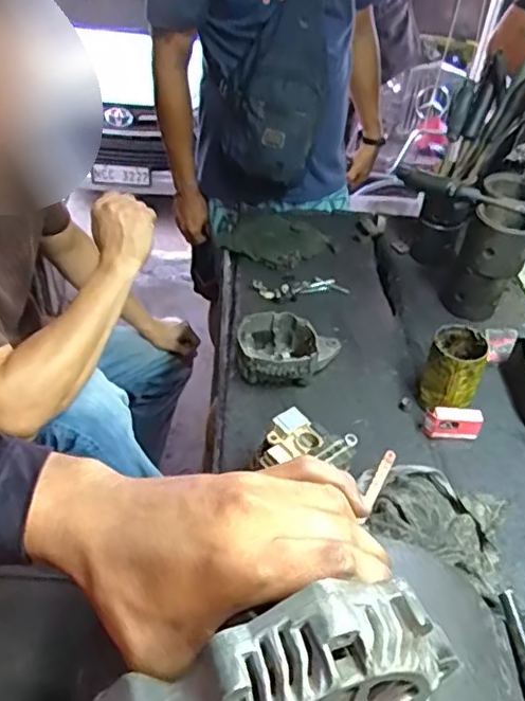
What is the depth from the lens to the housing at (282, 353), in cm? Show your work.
Opposite edges: (237, 347), (342, 347)
Actual span across the view ~ 15.6 cm
Span in pixels = 342 - 237 = 105 px
Focal length ~ 620 px
Depth = focal length * actual span / span in pixels = 620 * 15.6 / 105 = 92.1 cm
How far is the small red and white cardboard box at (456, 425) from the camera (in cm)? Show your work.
Opposite edges: (422, 422), (482, 424)
Actual span across the view ~ 8.2 cm
Span in pixels = sqrt((482 - 422)**2 + (424 - 422)**2) = 60 px
Depth = focal length * actual span / span in pixels = 620 * 8.2 / 60 = 84.7 cm
